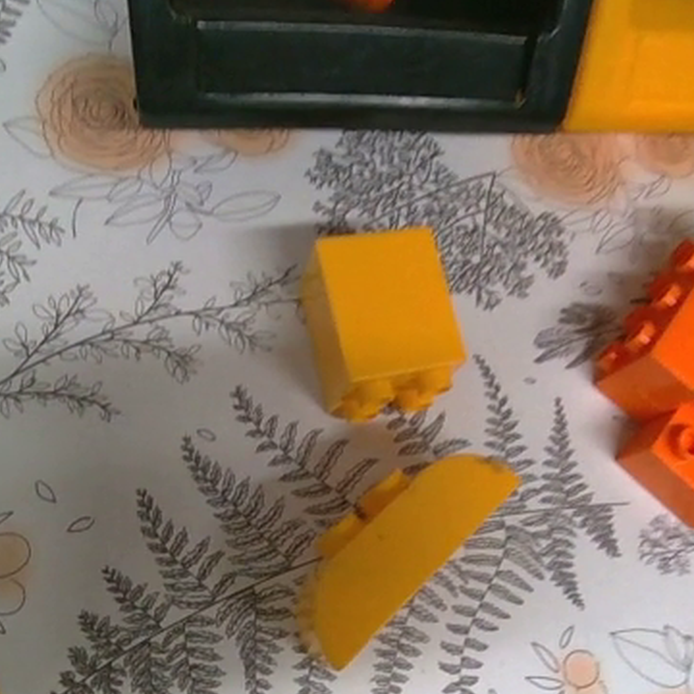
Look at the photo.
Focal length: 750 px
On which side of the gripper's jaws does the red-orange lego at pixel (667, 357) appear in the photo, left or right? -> Right.
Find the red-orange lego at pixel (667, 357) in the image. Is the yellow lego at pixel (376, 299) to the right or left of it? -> Left.
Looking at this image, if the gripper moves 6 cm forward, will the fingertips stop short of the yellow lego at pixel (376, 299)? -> Yes.
